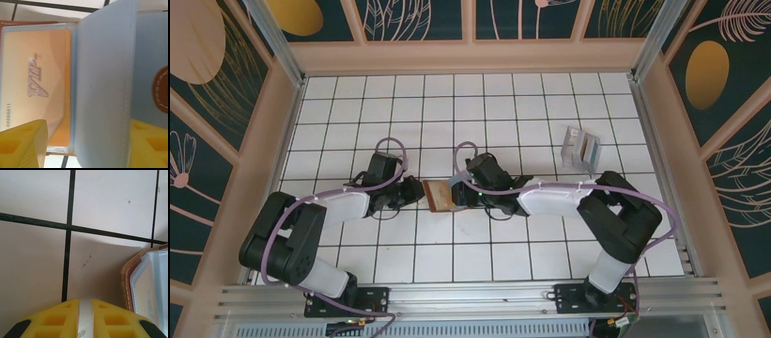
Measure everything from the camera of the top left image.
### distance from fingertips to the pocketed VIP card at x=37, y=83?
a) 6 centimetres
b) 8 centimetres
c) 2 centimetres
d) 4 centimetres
a

